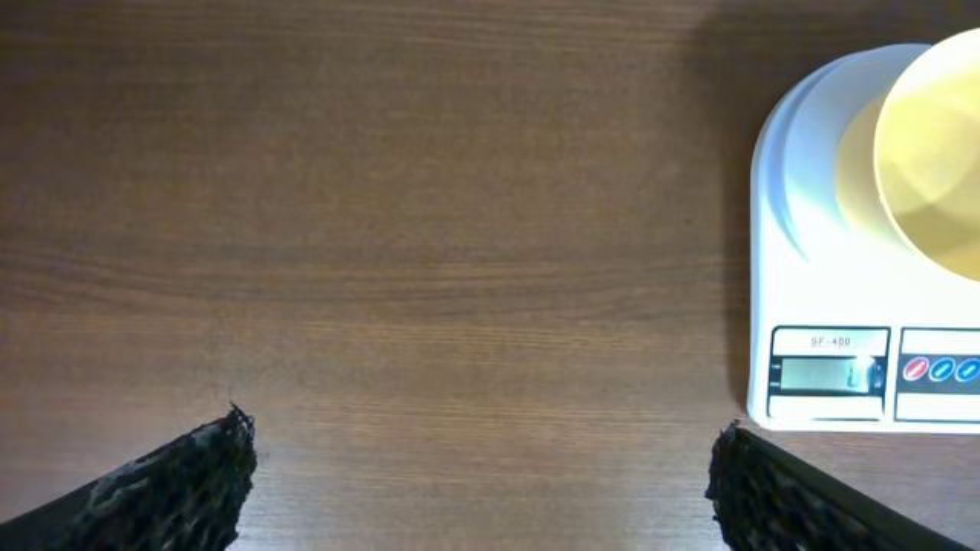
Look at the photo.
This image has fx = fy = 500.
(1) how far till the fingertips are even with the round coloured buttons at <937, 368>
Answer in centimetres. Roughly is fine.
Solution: 16 cm.
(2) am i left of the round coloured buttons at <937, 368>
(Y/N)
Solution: Y.
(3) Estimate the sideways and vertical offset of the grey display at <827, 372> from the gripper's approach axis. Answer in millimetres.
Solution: 195 mm to the right and 103 mm down.
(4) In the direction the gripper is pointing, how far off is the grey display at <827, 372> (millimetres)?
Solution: 161 mm.
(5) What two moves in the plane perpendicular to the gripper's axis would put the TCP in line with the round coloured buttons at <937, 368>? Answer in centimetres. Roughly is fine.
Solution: 26 cm to the right and 10 cm down.
